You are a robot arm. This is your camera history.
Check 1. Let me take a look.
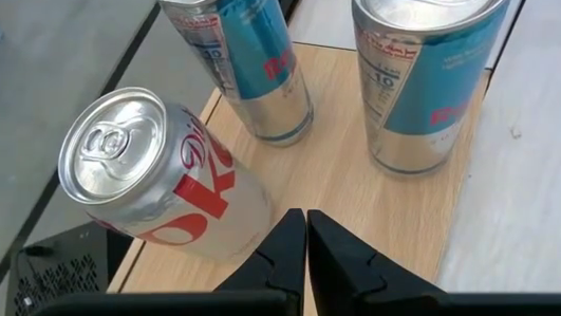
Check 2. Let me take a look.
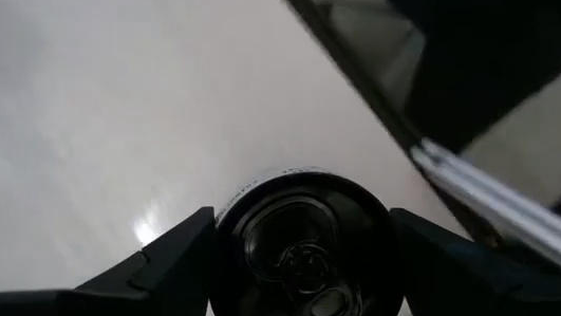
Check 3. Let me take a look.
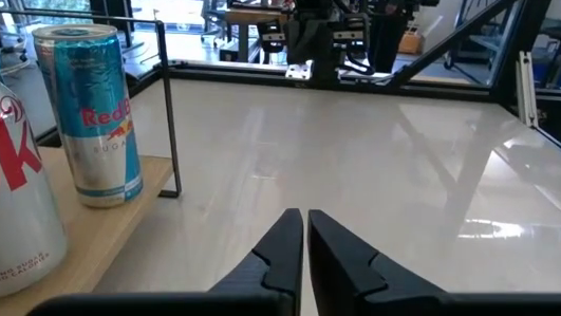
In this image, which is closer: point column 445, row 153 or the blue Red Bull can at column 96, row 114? blue Red Bull can at column 96, row 114
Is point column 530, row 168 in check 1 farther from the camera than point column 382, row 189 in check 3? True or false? false
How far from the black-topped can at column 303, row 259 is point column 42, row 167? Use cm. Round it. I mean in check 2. 27
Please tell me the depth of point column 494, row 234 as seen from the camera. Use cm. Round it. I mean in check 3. 35
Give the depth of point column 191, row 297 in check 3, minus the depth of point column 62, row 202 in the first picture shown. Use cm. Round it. -143
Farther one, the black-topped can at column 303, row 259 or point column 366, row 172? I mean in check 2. point column 366, row 172
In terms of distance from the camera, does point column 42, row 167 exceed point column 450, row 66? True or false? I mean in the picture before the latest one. false
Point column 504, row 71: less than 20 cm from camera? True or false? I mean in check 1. false
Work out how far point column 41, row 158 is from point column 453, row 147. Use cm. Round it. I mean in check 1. 188
